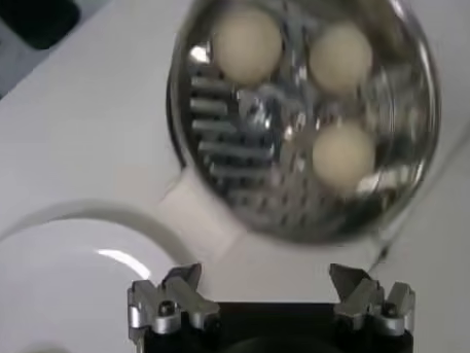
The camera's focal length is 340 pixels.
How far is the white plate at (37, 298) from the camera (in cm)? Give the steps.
Physical span ≈ 18.4 cm
Edges: (55, 221), (55, 348)
Apparent span = 348 − 221 = 127 px
Distance = focal length × physical span / apparent span = 340 × 18.4 / 127 = 49.3 cm
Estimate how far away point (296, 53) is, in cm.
40.3
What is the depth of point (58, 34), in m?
0.888
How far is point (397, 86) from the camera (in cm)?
40.8
